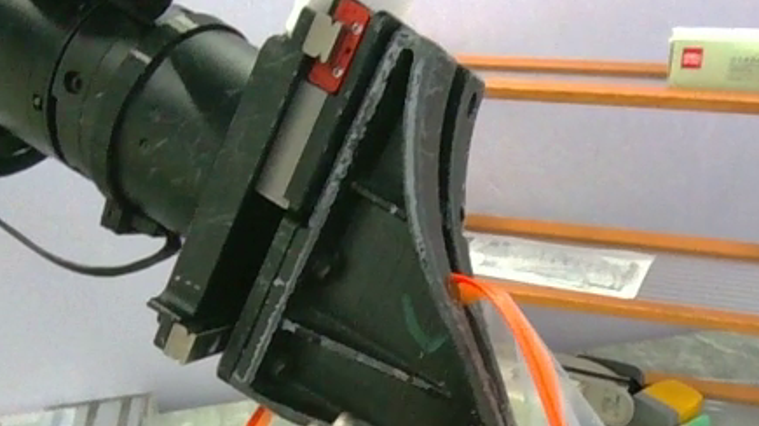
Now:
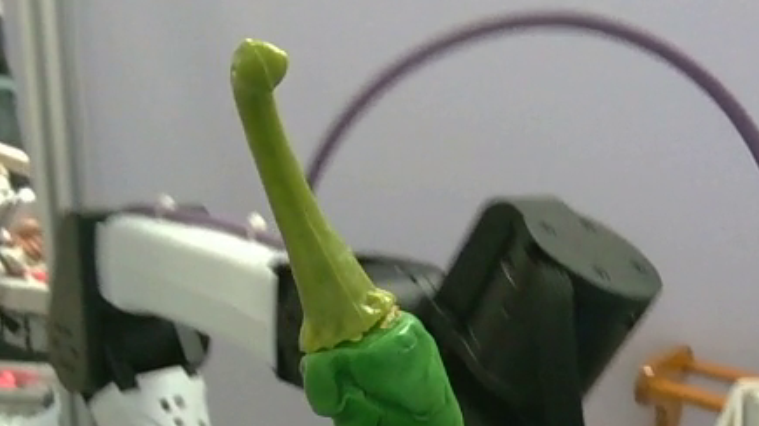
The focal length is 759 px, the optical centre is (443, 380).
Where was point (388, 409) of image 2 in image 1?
moved
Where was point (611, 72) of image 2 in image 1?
out of view
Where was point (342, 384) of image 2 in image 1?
moved
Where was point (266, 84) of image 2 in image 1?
moved
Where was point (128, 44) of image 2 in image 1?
out of view
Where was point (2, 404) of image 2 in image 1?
out of view
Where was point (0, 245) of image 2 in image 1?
out of view
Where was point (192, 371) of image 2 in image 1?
out of view
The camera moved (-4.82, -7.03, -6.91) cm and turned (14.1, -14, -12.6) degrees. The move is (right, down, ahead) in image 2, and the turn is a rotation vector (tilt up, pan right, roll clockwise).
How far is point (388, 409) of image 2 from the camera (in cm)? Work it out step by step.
Match in image 1: it moved, so can't triangulate
Estimated depth ≈ 12.5 cm
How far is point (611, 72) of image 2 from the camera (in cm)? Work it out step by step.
Match in image 1: out of view, so can't triangulate
Estimated depth ≈ 65.2 cm
